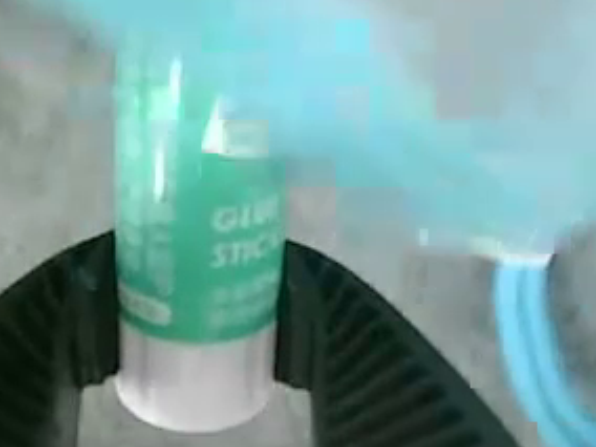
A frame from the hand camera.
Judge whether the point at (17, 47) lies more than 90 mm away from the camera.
yes
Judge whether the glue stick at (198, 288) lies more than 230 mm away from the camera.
no
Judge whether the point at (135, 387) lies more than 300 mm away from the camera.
no
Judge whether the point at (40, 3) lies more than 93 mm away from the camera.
yes
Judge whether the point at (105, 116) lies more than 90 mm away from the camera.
yes
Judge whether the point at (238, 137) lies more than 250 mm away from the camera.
no
